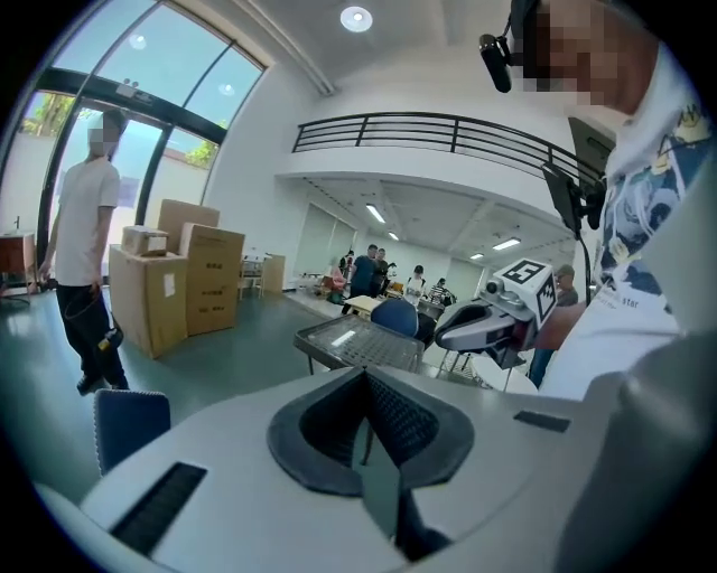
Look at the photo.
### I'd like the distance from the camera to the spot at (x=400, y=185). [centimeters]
296.8 cm.

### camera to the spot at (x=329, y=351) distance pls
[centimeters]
79.1 cm.

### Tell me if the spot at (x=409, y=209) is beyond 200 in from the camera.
Nope.

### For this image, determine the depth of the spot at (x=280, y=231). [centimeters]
376.8 cm.

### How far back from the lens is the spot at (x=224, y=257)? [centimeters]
148.6 cm.

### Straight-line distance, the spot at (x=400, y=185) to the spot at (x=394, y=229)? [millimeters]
2636 mm.

